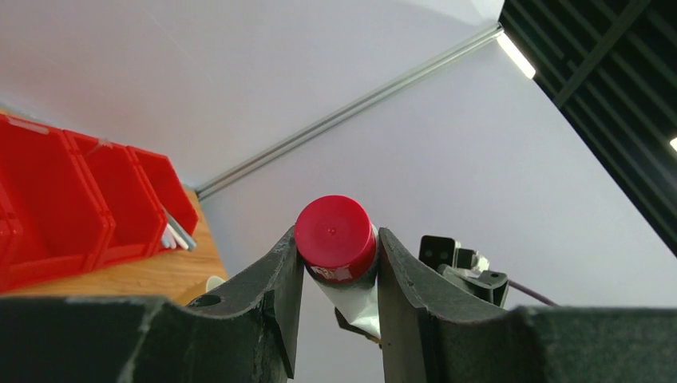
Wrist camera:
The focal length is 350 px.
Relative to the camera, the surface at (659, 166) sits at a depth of 82 in.
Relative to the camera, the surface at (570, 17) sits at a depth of 86 in.
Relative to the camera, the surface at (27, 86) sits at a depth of 19 in.
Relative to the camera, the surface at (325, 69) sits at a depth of 30 in.
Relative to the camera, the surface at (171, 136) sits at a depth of 28 in.
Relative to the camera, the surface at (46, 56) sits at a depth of 18 in.
